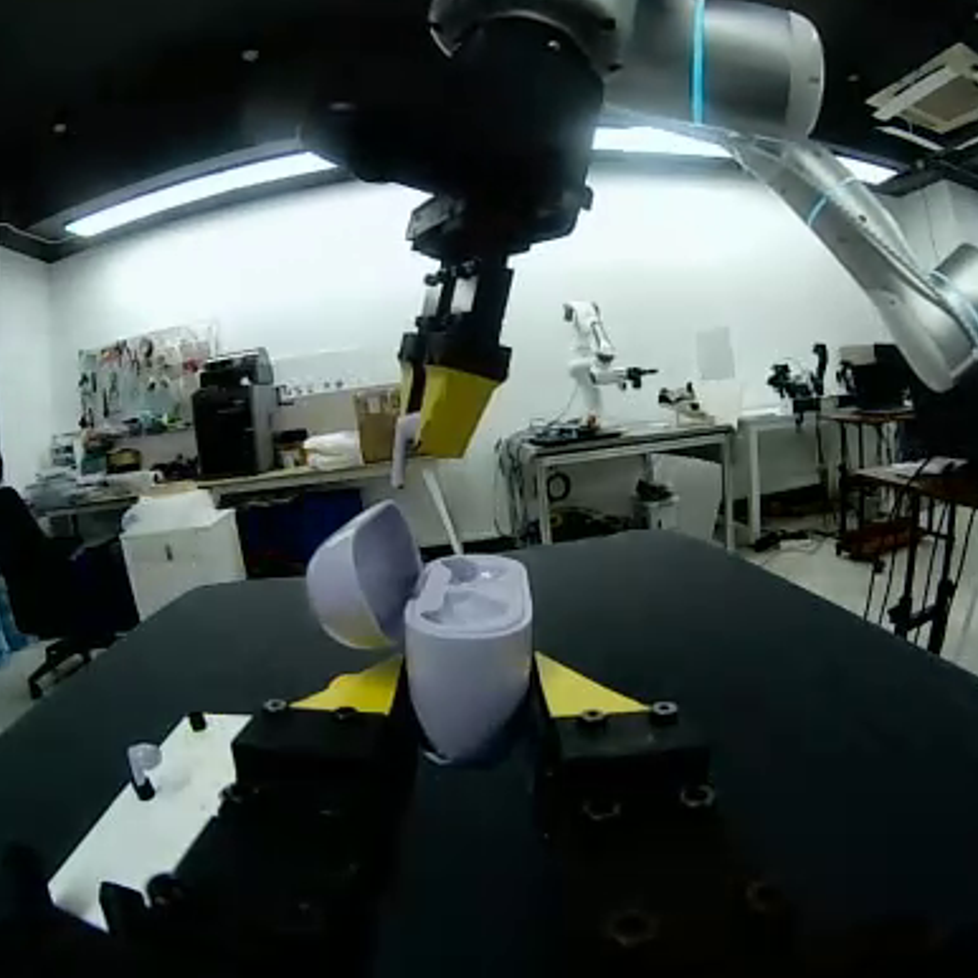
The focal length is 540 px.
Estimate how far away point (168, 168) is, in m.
2.493
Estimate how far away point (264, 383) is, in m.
2.729
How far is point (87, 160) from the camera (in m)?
2.384
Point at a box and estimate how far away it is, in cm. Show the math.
Location: (376, 404)
Edges: (376, 388), (376, 462)
Size in pixels = 462 - 388 = 74 px
Physical size ~ 34.5 cm
Depth = focal length * physical size / size in pixels = 540 * 34.5 / 74 = 251.8 cm
